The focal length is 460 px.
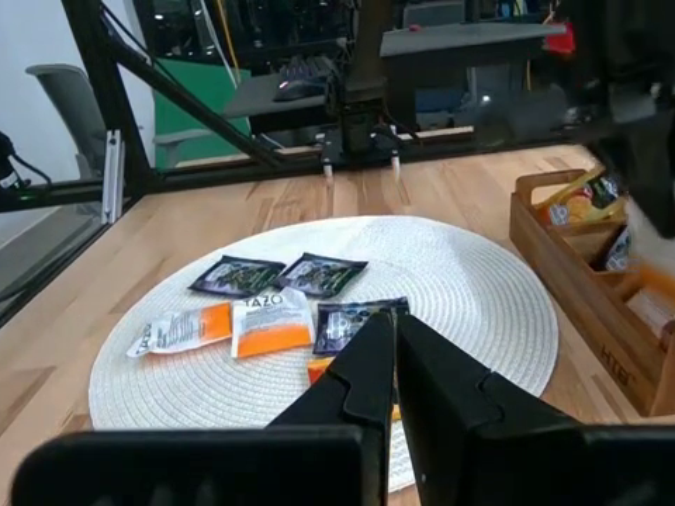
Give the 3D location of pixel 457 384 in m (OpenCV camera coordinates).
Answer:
(0.018, 0.020, 0.069)

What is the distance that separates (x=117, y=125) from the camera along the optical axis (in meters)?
0.705

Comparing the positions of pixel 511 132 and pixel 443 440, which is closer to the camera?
pixel 443 440

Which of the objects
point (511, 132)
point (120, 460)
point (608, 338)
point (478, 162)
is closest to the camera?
point (120, 460)

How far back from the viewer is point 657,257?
10.60 inches

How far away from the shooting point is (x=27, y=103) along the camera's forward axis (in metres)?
2.349

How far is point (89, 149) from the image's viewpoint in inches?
82.31

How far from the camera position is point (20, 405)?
341 millimetres

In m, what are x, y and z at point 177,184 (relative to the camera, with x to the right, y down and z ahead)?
(-0.265, -0.113, 0.766)

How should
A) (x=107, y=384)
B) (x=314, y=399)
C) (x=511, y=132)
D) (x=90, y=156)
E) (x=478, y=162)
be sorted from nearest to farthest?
1. (x=314, y=399)
2. (x=511, y=132)
3. (x=107, y=384)
4. (x=478, y=162)
5. (x=90, y=156)

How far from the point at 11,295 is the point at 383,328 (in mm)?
524

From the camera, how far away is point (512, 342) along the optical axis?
32.5cm

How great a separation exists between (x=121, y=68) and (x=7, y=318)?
1.376ft

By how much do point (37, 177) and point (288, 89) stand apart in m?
0.554

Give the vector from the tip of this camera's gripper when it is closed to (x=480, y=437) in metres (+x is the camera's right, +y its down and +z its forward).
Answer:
(0.003, 0.003, -0.054)

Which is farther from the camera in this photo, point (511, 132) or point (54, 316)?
point (54, 316)

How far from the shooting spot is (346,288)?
421 millimetres

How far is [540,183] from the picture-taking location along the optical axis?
435 mm

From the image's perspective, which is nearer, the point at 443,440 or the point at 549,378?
the point at 443,440

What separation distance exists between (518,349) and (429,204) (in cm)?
28.9

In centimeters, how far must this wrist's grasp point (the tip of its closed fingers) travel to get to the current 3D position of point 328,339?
25.1

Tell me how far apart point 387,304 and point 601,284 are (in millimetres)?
163

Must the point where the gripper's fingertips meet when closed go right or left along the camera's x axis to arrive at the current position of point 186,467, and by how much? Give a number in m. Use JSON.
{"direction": "left", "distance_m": 0.026}

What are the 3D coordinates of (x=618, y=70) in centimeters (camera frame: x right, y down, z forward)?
(14.3, -9.3, 22.7)

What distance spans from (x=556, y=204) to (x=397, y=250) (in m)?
0.158

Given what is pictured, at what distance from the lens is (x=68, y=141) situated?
100.57 inches

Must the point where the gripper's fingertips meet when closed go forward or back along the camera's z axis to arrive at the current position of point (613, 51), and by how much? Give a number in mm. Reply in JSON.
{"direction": "forward", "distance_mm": 115}
